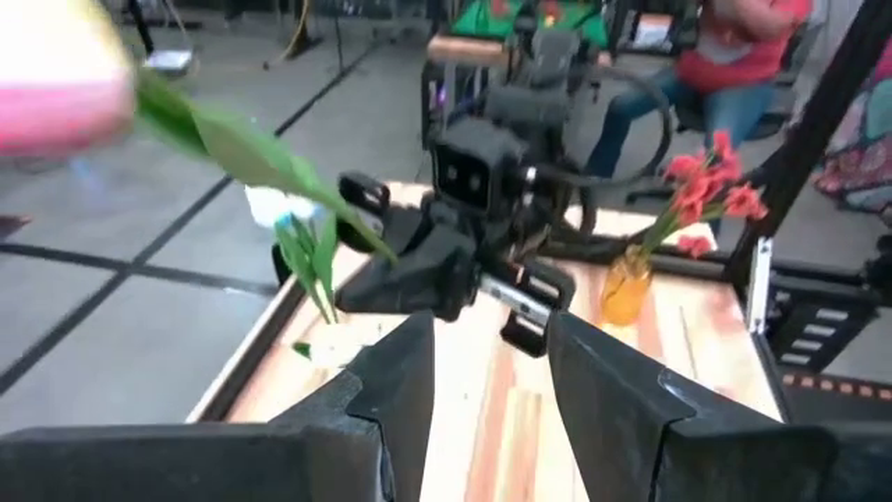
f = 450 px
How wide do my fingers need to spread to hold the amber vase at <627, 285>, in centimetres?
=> around 6.3 centimetres
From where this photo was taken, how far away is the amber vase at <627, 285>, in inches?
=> around 26.8 inches
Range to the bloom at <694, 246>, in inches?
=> around 20.6 inches
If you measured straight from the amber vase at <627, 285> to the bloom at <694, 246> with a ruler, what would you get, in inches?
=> around 6.5 inches
